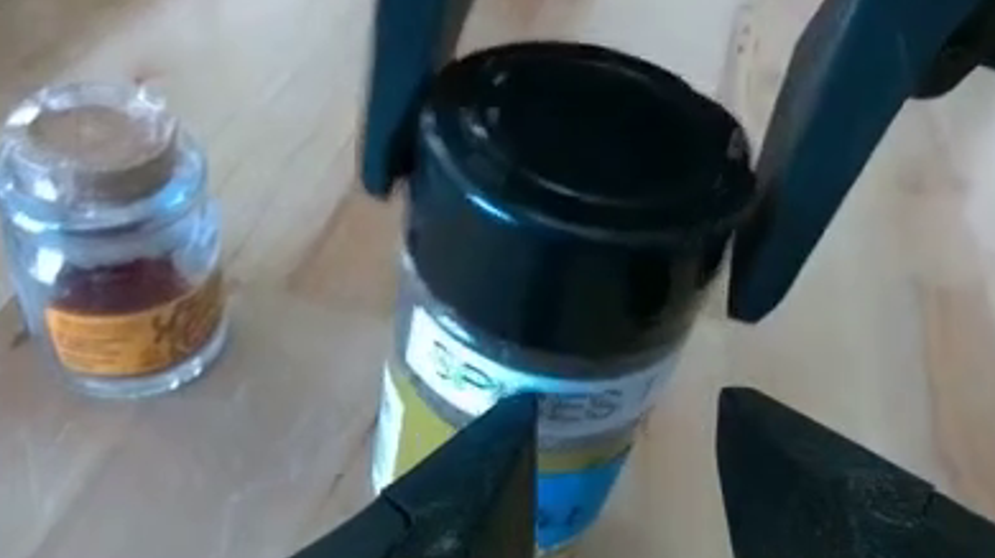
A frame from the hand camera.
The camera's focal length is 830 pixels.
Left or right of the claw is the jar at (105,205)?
The answer is left.
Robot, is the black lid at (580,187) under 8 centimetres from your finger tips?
Yes
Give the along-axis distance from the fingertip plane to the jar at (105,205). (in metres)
0.050 metres in the pointing direction.
